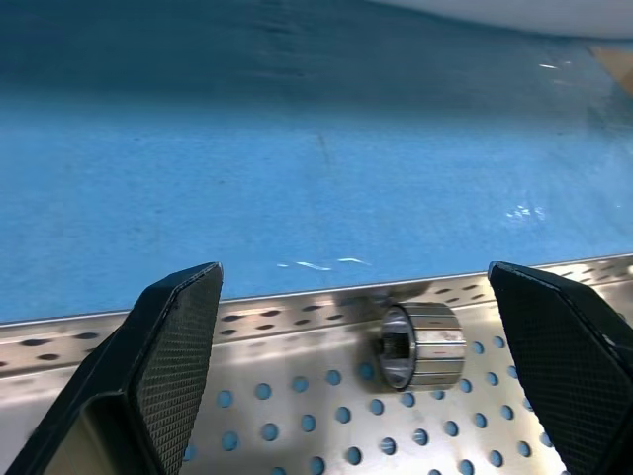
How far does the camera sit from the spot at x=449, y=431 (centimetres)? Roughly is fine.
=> Somewhere near 16 centimetres.
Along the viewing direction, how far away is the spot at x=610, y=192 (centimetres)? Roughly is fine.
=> It's 28 centimetres away.
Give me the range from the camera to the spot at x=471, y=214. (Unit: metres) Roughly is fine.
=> 0.23 metres, roughly.
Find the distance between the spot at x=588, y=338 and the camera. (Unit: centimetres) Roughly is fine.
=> Around 7 centimetres.
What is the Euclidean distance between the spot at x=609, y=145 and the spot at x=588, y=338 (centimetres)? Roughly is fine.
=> Roughly 33 centimetres in a straight line.
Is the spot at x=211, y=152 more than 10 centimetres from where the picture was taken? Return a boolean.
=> true
